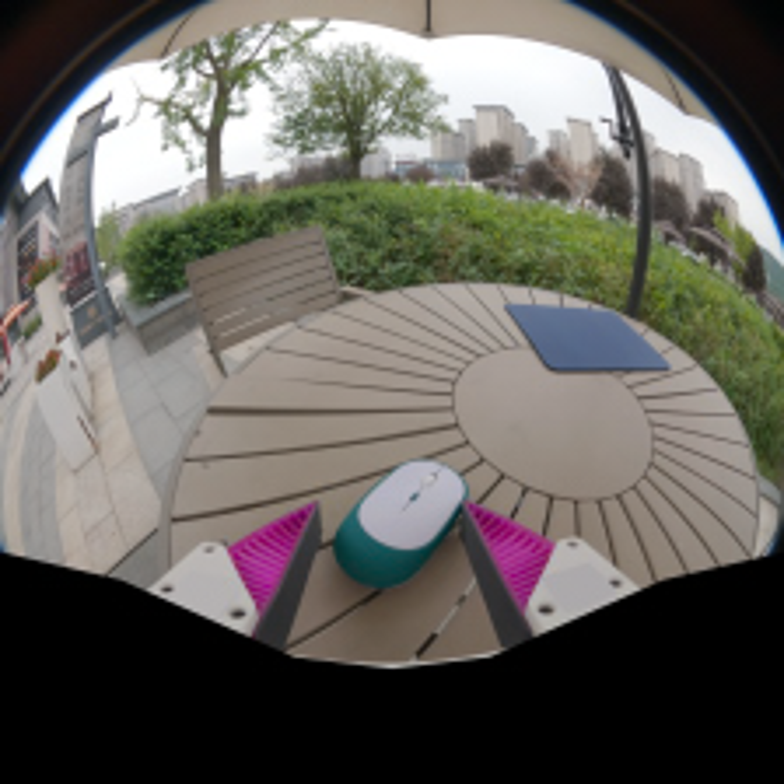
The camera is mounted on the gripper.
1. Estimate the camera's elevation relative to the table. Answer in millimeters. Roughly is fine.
The camera is 194 mm above the table.
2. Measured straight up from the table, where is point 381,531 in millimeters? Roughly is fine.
Point 381,531 is 36 mm above the table.
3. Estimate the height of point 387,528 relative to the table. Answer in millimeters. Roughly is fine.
Measured up from the table, point 387,528 is at 36 mm.
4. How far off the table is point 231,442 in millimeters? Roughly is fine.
Measured up from the table, point 231,442 is at 0 mm.
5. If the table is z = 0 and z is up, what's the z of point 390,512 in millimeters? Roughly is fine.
Measured up from the table, point 390,512 is at 34 mm.
